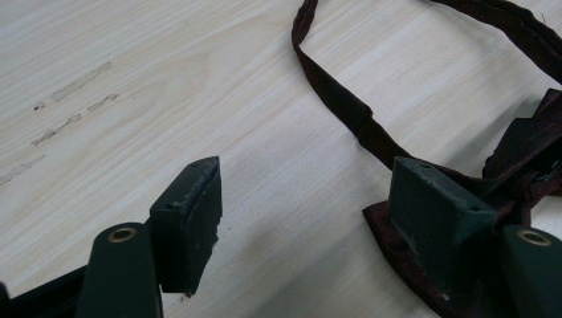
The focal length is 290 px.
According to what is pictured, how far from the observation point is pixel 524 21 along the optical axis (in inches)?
5.85

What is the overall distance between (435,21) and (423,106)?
0.063 meters

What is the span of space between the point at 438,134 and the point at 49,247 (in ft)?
0.628

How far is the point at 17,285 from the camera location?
126 mm

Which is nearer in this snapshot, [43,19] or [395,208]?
[395,208]

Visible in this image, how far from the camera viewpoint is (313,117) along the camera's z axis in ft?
0.490

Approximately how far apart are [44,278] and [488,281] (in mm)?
166

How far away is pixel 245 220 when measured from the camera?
0.427ft

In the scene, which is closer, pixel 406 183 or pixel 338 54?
pixel 406 183

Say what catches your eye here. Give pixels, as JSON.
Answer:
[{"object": "dark bow tie", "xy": [530, 145]}]

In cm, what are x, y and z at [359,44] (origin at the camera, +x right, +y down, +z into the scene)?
(4.6, -6.7, 16.8)

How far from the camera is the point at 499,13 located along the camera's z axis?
158 mm

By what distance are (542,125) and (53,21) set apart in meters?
0.283

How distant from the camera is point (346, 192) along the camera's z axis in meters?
0.131

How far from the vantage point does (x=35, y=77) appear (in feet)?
0.587

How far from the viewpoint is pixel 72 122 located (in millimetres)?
162

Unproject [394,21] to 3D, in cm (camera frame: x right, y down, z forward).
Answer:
(6.9, -8.3, 17.3)

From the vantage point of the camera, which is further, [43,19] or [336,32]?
[43,19]
